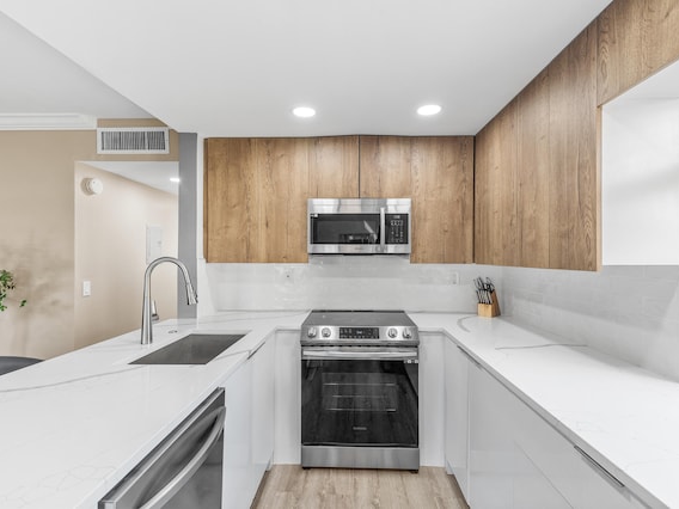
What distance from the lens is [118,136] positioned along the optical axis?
3.00m

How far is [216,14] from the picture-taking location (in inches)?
53.6

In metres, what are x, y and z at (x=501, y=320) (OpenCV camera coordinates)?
(1.13, 0.46, 2.63)

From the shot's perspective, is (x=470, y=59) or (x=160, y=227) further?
(x=160, y=227)

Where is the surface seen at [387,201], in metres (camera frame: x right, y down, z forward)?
(0.35, -0.38, 2.70)

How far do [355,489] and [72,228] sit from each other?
2.88 m

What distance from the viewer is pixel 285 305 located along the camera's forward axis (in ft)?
9.99

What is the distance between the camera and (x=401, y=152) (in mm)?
2769

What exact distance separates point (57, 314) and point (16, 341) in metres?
0.39

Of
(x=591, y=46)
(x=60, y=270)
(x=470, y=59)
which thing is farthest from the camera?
(x=60, y=270)

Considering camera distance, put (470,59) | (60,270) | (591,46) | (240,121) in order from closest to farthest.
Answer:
(591,46) → (470,59) → (240,121) → (60,270)

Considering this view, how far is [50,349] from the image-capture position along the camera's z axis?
3.05 meters

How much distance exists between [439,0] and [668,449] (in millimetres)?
1441

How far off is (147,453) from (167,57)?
1563 millimetres

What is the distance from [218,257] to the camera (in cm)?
281

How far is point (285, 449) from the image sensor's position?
2442 mm

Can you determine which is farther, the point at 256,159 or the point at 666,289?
the point at 256,159

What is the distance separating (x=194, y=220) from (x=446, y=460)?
232 centimetres

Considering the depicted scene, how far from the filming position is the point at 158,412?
110cm

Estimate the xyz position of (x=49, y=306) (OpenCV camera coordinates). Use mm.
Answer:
(-2315, 415, 3045)

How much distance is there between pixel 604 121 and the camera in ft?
4.46

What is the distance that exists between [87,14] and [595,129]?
187 centimetres

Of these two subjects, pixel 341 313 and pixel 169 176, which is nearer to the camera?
pixel 341 313
